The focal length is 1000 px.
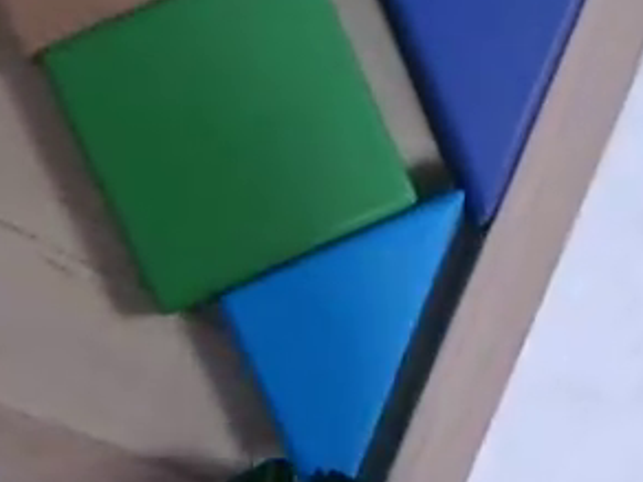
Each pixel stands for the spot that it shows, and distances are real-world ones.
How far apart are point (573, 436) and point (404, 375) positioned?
28mm

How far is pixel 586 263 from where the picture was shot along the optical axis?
136mm

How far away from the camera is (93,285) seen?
0.130 meters

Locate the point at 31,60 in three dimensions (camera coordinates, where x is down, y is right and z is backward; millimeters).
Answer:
(-22, -36, -128)

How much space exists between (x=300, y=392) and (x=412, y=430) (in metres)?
0.015

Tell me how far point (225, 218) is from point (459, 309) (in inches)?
1.24

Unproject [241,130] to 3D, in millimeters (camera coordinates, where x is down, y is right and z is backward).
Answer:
(-13, -10, -125)

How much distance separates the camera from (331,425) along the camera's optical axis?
12.7 cm

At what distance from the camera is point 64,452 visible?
0.421 feet

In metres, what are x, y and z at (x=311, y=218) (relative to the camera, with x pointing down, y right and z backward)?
(-0.003, -0.001, -0.125)

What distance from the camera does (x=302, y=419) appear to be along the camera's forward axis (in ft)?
0.416

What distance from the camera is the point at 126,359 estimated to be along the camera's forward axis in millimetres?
131

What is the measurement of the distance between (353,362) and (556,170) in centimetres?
3.5

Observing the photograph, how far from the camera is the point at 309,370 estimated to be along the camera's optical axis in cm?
12.7

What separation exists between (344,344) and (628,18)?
0.175 feet

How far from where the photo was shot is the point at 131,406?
0.430 feet

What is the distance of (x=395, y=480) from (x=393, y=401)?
0.033ft

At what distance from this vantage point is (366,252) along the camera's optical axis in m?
0.126
